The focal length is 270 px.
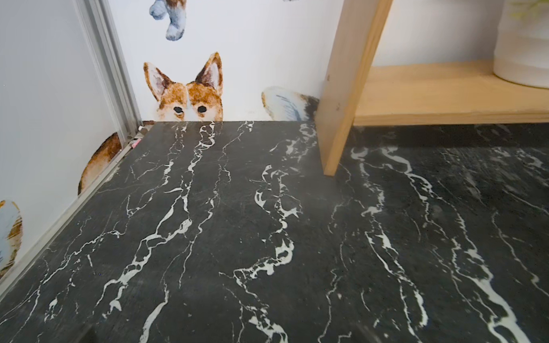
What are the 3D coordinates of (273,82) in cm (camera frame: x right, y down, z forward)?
(-0.7, -14.1, 47.1)

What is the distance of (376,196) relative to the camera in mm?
315

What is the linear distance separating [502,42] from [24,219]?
585mm

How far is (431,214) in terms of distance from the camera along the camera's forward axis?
0.969 feet

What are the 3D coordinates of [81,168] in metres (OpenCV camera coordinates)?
(-0.306, -0.005, 0.378)

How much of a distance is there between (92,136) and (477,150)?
0.548 meters

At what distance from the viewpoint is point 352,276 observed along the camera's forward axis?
23.3 centimetres

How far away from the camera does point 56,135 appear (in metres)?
0.330

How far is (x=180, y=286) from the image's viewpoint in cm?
21.7

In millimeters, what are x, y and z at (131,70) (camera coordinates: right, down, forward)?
(-262, -174, 461)

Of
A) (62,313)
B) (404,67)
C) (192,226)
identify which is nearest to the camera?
(62,313)

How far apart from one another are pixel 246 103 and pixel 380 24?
0.275m

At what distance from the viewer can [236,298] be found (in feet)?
0.696

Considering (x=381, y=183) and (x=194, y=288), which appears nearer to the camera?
(x=194, y=288)

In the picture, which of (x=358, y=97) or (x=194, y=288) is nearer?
(x=194, y=288)

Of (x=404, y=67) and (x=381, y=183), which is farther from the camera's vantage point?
(x=404, y=67)

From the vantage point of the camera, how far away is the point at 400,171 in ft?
1.155

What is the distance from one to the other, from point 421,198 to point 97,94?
47.7 cm

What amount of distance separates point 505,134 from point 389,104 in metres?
0.202

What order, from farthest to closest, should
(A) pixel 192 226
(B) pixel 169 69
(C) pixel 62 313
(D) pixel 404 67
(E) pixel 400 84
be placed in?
1. (B) pixel 169 69
2. (D) pixel 404 67
3. (E) pixel 400 84
4. (A) pixel 192 226
5. (C) pixel 62 313

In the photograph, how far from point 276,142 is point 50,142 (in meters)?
0.319

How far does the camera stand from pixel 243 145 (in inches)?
16.14

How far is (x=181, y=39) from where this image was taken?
0.438 m
